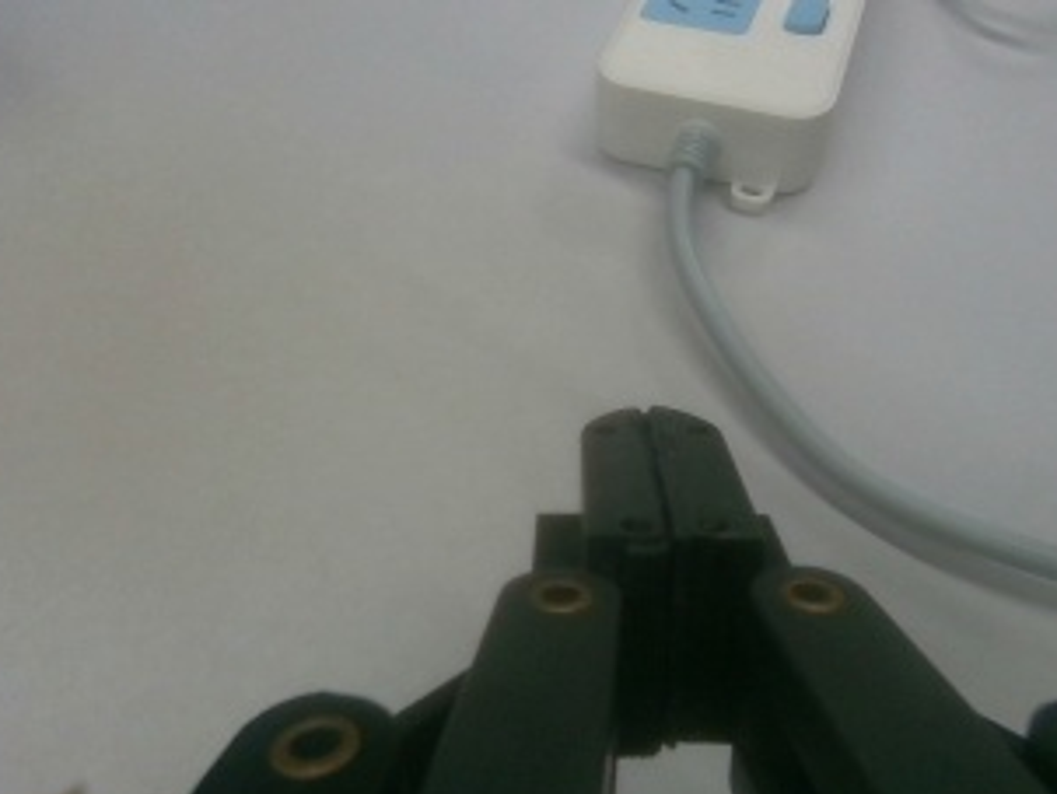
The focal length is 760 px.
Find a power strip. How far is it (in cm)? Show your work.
Position in the image: (729, 64)
Opposite edges: (600, 106), (831, 106)
Size in pixels = 831 - 600 = 231 px
Physical size: about 6.6 cm
Depth = focal length * physical size / size in pixels = 760 * 6.6 / 231 = 21.7 cm
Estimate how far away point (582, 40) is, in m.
0.282
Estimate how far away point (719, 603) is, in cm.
8.2
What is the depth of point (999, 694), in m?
0.153
